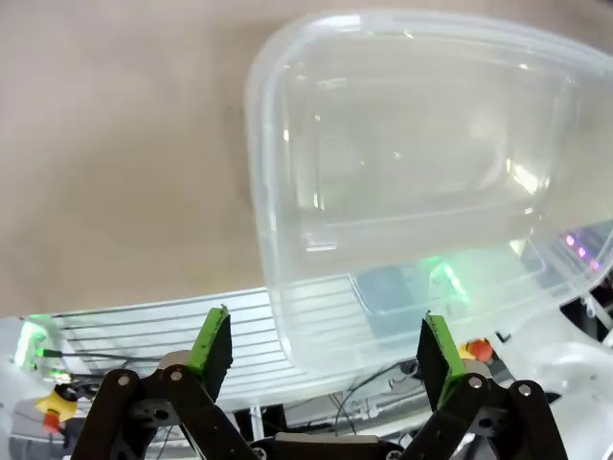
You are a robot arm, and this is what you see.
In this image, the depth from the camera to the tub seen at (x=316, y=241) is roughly 0.284 m.
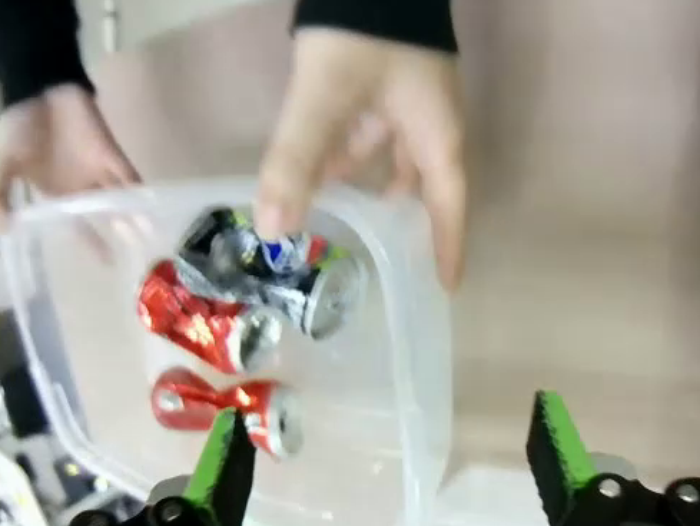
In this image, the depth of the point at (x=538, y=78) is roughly 0.323 m.
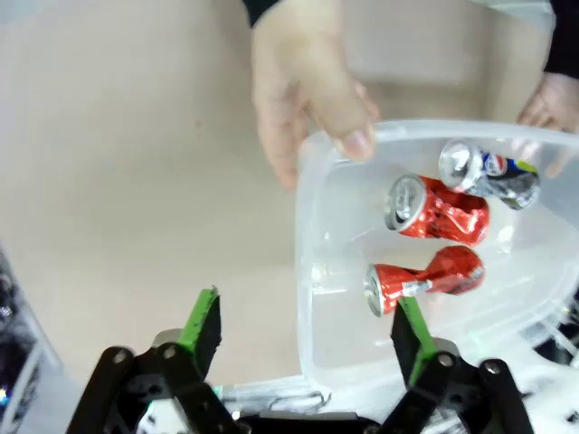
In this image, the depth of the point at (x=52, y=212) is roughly 0.342 m.
